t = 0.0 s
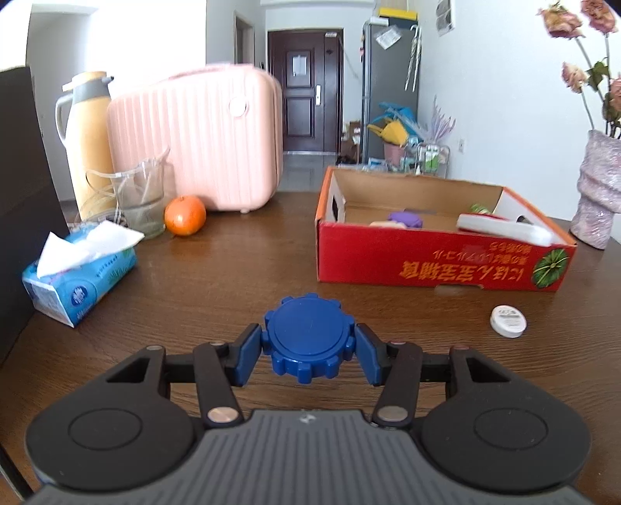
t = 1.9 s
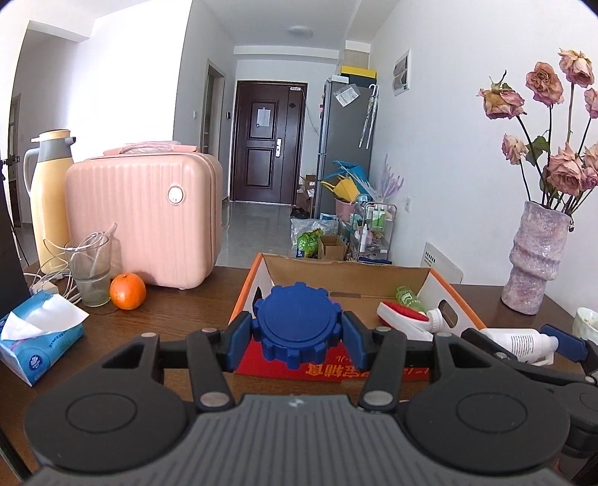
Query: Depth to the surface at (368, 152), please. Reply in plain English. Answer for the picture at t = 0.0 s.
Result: I'd estimate 2831 millimetres.
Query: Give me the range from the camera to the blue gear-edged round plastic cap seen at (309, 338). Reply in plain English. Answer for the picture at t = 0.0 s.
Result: About 140 millimetres from the camera.
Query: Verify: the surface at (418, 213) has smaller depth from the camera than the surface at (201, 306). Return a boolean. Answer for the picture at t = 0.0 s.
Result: False
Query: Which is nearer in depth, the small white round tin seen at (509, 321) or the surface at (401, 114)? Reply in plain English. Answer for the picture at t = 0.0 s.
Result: The small white round tin seen at (509, 321).
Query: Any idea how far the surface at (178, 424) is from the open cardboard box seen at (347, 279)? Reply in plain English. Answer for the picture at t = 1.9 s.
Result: They're about 472 millimetres apart.
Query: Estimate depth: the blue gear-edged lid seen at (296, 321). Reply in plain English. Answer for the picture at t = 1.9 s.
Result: 143 millimetres.
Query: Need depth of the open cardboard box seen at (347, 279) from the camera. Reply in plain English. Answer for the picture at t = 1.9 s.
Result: Roughly 505 millimetres.
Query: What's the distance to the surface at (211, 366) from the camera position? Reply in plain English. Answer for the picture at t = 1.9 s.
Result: 76 millimetres from the camera.
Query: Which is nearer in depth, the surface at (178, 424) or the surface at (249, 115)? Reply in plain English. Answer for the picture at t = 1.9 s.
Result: The surface at (178, 424), by the look of it.
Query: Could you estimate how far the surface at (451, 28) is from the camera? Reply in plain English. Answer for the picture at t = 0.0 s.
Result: The surface at (451, 28) sits about 1378 millimetres away.
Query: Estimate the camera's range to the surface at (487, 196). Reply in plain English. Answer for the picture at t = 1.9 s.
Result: Roughly 926 millimetres.
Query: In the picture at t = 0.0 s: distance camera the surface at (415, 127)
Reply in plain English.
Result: Close to 2044 millimetres.
